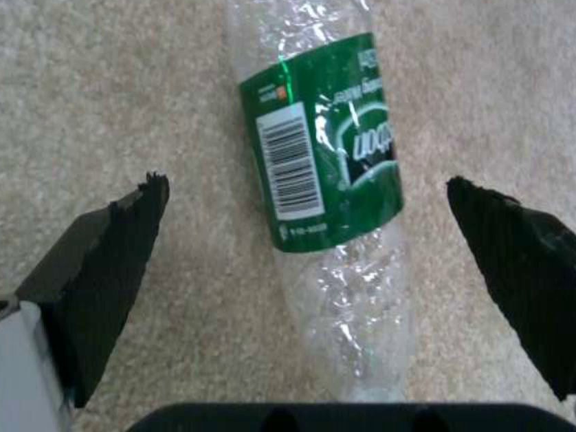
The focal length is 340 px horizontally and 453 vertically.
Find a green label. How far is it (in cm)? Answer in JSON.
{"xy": [316, 111], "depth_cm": 11.9}
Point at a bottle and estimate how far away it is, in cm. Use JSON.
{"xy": [300, 24], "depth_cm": 12.1}
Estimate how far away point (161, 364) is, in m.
0.14
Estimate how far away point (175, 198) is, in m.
0.15
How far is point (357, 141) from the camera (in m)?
0.12
